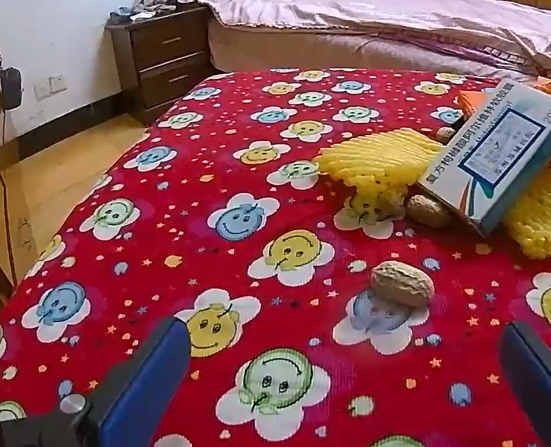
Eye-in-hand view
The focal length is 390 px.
Q1. As seen in the photo, which lies farther from the camera: the red smiley-flower cloth @ 286,362 or the nightstand @ 160,54?
A1. The nightstand.

Q2. How much further from the lens than the spot at 314,417 is the blue-white medicine box @ 502,155 (centimetres)?
A2. Roughly 5.0 centimeters.

Q3. What's the range from the camera to the spot at 29,169 (centimetres)?
A3. Roughly 163.9 centimeters.

Q4. Depth to the spot at 287,325, please. (in centimetres)
A4. Roughly 15.9 centimeters.

Q5. So how far is the red smiley-flower cloth @ 286,362 from the nightstand @ 160,54 (centimetres)?
A5. Roughly 179.5 centimeters.

Q6. I'd like the distance from the camera to the spot at 308,6. (in centimetres)
A6. Roughly 139.0 centimeters.

